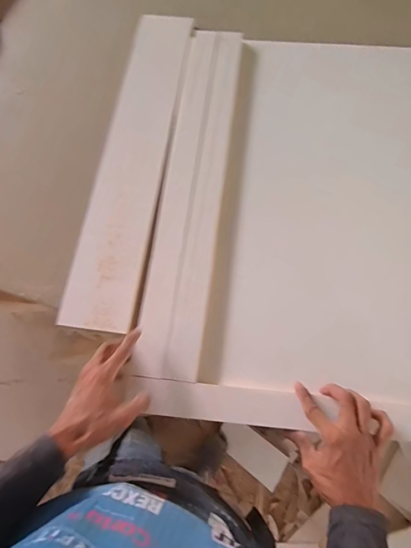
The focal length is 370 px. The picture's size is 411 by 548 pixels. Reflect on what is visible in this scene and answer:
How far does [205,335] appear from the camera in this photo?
0.57 metres

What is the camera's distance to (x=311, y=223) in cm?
69.0

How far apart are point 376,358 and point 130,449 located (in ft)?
1.39

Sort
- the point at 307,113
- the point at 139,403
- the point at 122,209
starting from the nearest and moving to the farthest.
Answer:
the point at 139,403 → the point at 122,209 → the point at 307,113

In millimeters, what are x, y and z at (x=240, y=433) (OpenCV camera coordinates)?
(116, 525, 1204)

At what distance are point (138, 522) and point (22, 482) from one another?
0.14 meters

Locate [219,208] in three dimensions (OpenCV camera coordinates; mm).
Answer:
(24, -114, 643)

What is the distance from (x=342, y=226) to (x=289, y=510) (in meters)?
0.93

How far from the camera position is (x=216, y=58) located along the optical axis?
0.76 m

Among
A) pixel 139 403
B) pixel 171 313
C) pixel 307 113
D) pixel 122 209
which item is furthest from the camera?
pixel 307 113

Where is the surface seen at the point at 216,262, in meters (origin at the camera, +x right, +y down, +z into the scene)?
(0.018, -0.019, 0.614)

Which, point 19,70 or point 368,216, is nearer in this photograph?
point 368,216

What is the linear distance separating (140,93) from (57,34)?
289 mm

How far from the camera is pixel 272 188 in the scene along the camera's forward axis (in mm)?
691

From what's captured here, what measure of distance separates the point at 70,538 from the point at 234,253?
445mm

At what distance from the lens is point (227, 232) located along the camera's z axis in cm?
63.8

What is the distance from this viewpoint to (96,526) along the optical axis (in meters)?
0.35

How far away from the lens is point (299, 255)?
0.67 m

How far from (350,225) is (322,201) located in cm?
6.9

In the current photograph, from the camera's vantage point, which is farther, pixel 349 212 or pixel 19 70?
pixel 19 70

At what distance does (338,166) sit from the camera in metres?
0.72

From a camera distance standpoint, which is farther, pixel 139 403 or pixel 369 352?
pixel 369 352

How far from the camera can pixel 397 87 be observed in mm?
752
